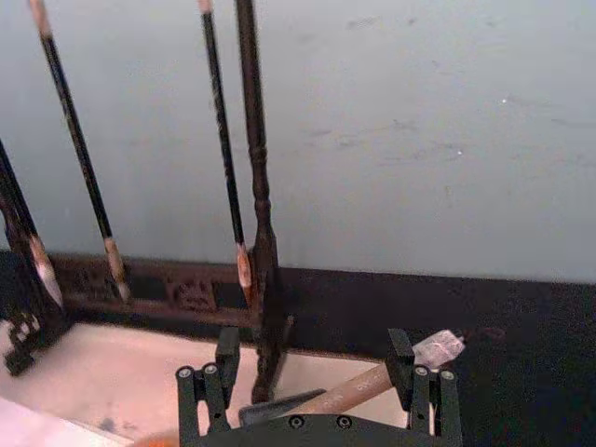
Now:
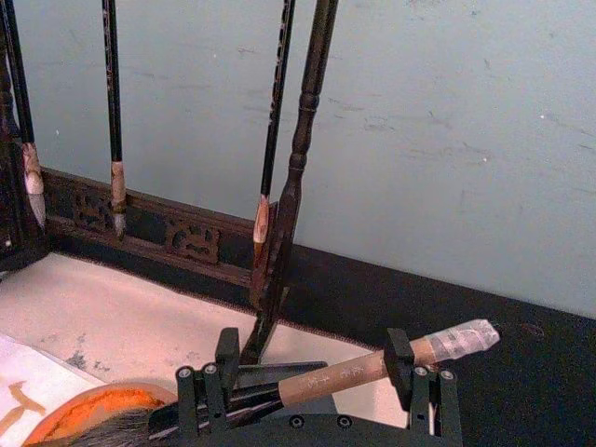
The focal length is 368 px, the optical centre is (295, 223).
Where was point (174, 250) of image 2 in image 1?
[177, 304]
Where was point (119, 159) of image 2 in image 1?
[110, 235]
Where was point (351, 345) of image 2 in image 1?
[359, 361]
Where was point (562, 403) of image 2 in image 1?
[580, 383]
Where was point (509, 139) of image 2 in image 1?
[477, 128]
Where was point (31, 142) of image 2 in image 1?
[34, 234]
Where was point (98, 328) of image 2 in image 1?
[123, 389]
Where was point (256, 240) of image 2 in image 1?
[243, 285]
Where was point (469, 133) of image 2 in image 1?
[437, 131]
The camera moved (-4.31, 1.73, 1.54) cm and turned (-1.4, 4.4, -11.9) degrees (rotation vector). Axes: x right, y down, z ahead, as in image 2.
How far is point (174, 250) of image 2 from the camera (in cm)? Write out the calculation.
In image 1: (177, 304)
Lens distortion: small
Without the rotation = (177, 304) rotated by (1.4, -4.4, 11.9) degrees = (132, 267)
Shift in x = 132 - 174 = -42 px
Pixels from centre = 132 - 295 = -163 px
Depth = (focal length × move right - pixels from centre × move ahead) / shift = (368 × (-4.31) - (-163) × 1.54) / (-42) = (-1586.08 - (-251.02)) / (-42) = -1335.06 / (-42) = 31.8 cm
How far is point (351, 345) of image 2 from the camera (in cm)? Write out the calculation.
In image 1: (359, 361)
Lens distortion: small
Without the rotation = (359, 361) rotated by (1.4, -4.4, 11.9) degrees = (302, 357)
Shift in x = 302 - 351 = -49 px
Pixels from centre = 302 - 295 = 7 px
Depth = (focal length × move right - pixels from centre × move ahead) / shift = (368 × (-4.31) - 7 × 1.54) / (-49) = (-1586.08 - 10.78) / (-49) = -1596.86 / (-49) = 32.6 cm
